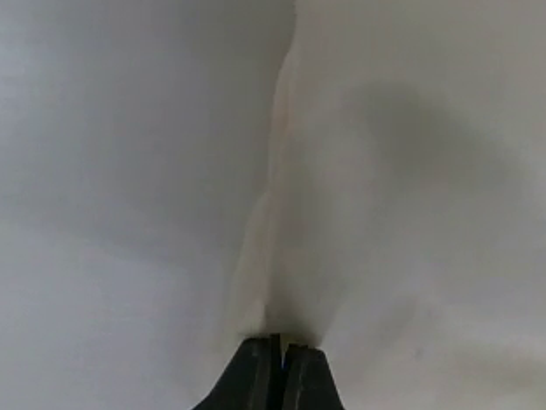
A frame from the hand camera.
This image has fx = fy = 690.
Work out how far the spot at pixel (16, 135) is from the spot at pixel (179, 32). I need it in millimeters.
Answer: That's roughly 36 mm.
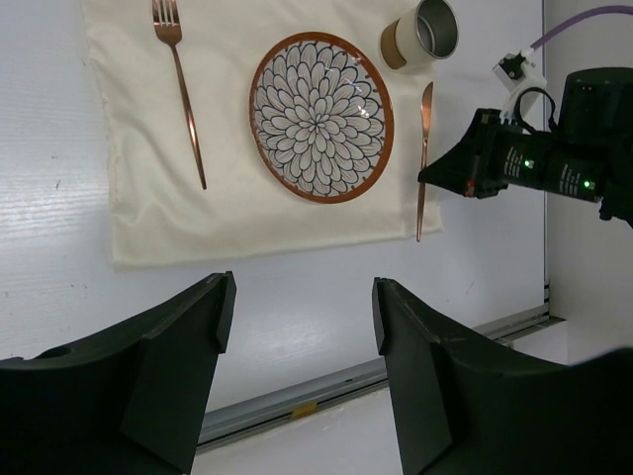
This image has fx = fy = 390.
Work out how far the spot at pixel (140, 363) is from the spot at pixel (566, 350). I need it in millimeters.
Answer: That's roughly 965 mm.
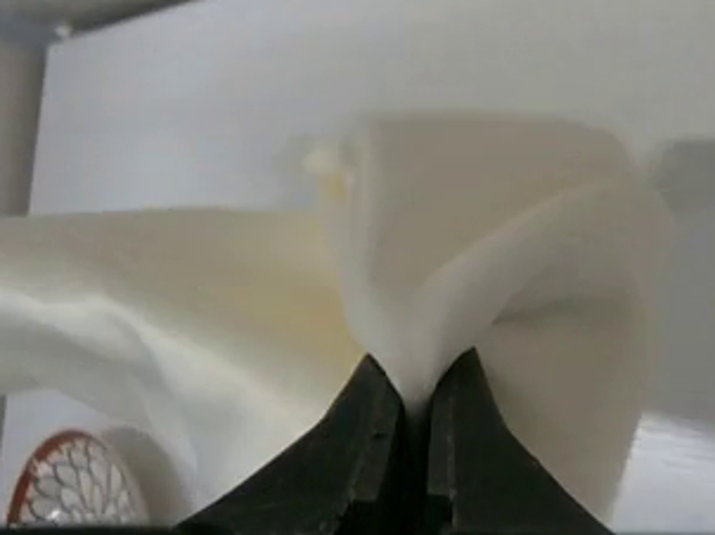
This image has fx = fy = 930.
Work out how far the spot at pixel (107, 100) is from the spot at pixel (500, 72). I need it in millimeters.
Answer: That's roughly 425 mm.
